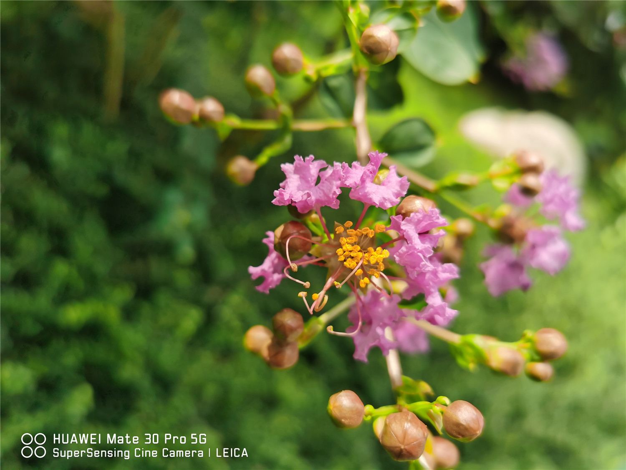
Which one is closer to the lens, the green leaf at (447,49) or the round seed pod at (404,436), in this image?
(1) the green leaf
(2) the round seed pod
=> 2
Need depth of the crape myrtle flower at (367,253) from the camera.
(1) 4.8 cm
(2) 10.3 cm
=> 2
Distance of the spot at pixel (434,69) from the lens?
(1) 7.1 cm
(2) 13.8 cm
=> 2
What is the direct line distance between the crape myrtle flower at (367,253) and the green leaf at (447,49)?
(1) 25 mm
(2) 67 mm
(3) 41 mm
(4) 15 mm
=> 2
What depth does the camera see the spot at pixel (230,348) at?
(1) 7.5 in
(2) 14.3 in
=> 1
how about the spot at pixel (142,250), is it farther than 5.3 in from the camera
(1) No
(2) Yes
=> 2
